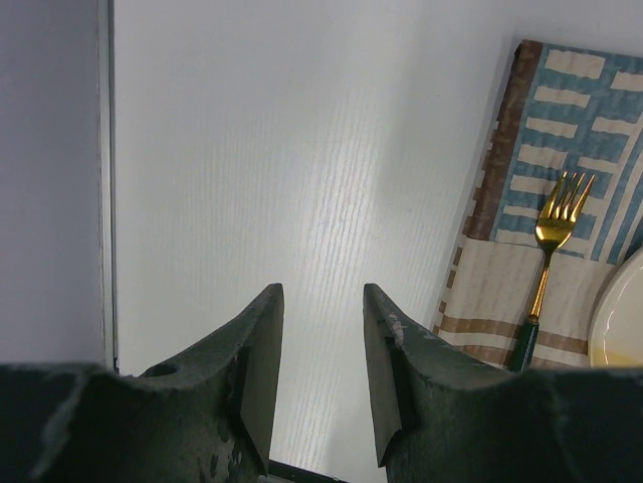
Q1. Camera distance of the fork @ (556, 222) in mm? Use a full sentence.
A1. The fork @ (556, 222) is at a depth of 269 millimeters.

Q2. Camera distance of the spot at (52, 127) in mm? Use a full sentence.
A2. The spot at (52, 127) is at a depth of 315 millimeters.

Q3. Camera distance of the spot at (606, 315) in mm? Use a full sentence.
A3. The spot at (606, 315) is at a depth of 272 millimeters.

